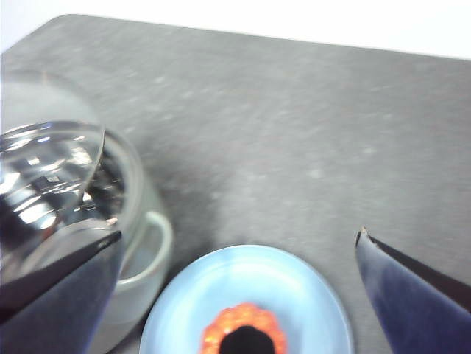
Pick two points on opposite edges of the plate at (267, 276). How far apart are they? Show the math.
Actual size ≈ 18.6 cm
Edge pixels: (157, 299), (338, 299)
Size in pixels = 338 − 157 = 181 px
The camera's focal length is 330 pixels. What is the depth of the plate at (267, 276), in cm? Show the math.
Depth = focal length × actual size / size in pixels = 330 × 18.6 / 181 = 33.9 cm
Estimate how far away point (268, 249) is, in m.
0.37
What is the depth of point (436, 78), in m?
0.57
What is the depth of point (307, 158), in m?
0.49
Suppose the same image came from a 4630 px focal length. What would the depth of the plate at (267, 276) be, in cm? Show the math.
Depth = focal length × actual size / size in pixels = 4630 × 18.6 / 181 = 475.8 cm
